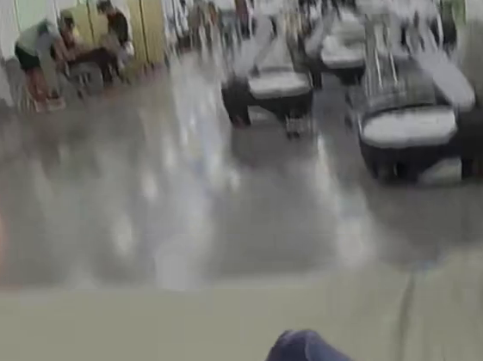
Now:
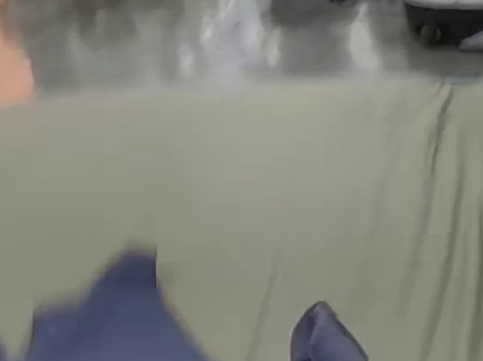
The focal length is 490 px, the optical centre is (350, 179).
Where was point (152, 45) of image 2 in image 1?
[116, 182]
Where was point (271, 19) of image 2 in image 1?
[232, 158]
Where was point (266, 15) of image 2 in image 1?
[226, 152]
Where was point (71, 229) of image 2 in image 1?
out of view
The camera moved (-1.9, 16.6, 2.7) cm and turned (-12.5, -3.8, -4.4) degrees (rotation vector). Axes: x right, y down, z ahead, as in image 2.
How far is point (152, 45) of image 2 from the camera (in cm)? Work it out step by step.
Same point in image 1: (116, 182)
Lens distortion: too large to triangulate
Depth by eye ≈ 291.3 cm
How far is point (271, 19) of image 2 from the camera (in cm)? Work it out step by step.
Same point in image 1: (232, 158)
Lens distortion: too large to triangulate
Depth by eye ≈ 315.4 cm
